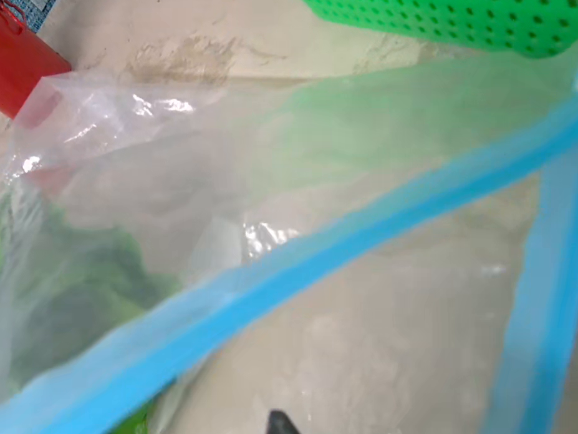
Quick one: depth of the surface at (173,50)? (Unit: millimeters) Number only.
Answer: 349
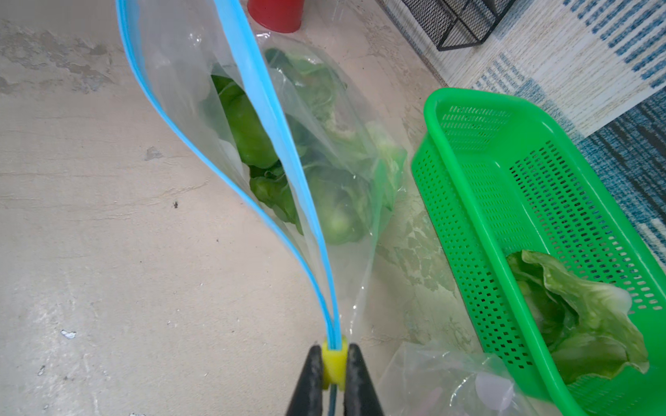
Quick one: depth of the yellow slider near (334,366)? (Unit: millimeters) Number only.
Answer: 90
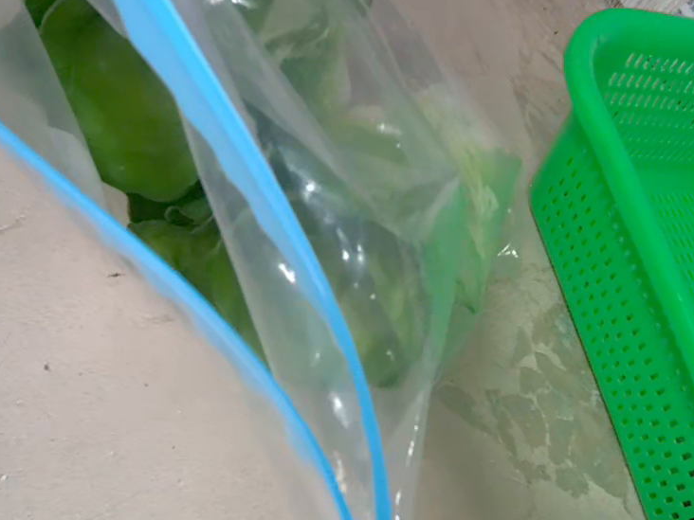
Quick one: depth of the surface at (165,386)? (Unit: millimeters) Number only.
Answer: 274
